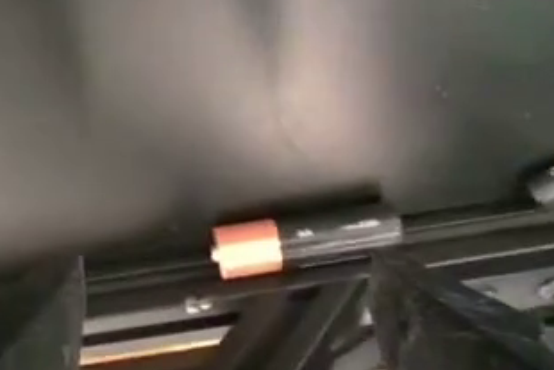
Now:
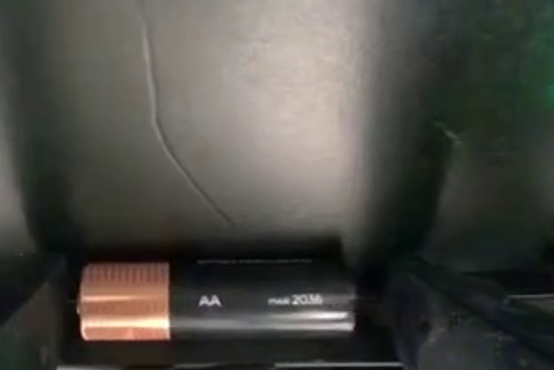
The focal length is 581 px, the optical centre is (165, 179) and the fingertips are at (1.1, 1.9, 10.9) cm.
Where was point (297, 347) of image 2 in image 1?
[367, 265]
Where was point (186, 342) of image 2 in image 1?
[293, 269]
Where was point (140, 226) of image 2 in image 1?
[252, 189]
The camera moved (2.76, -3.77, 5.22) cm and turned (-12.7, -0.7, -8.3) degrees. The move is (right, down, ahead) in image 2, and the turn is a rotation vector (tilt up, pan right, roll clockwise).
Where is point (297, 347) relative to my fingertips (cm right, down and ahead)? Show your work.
In image 1: (367, 265)
Lens distortion: small
With the camera's turn undone = (367, 265) rotated by (12.7, 0.7, 8.3) degrees = (367, 165)
Disparity in y = 165 - 347 = -182 px
Pixels from centre = 165 - 179 = -14 px
Depth = (focal length × move down - pixels from centre × move ahead) / disparity = (581 × (-3.77) - (-14) × 5.22) / (-182) = (-2190.37 - (-73.08)) / (-182) = -2117.29 / (-182) = 11.6 cm
Right of the camera = (x - centre x) × depth / focal length = (297 - 165) × 11.6 / 581 = 2.6 cm
Down from the camera = (y - centre y) × depth / focal length = (347 - 179) × 11.6 / 581 = 3.4 cm
Offset = (right, down, depth) - fingertips = (2.6, 3.4, 11.6) - (1.1, 1.9, 10.9) = (1.5, 1.5, 0.7) cm
Between the fingers? maybe
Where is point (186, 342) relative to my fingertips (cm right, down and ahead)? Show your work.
In image 1: (293, 269)
Lens distortion: small
With the camera's turn undone = (293, 269) rotated by (12.7, 0.7, 8.3) degrees = (294, 158)
Disparity in y = 158 - 342 = -184 px
Pixels from centre = 158 - 179 = -21 px
Depth = (focal length × move down - pixels from centre × move ahead) / disparity = (581 × (-3.77) - (-21) × 5.22) / (-184) = (-2190.37 - (-109.62)) / (-184) = -2080.75 / (-184) = 11.3 cm
Right of the camera = (x - centre x) × depth / focal length = (186 - 165) × 11.3 / 581 = 0.4 cm
Down from the camera = (y - centre y) × depth / focal length = (342 - 179) × 11.3 / 581 = 3.2 cm
Offset = (right, down, depth) - fingertips = (0.4, 3.2, 11.3) - (1.1, 1.9, 10.9) = (-0.7, 1.3, 0.4) cm
Between the fingers? maybe
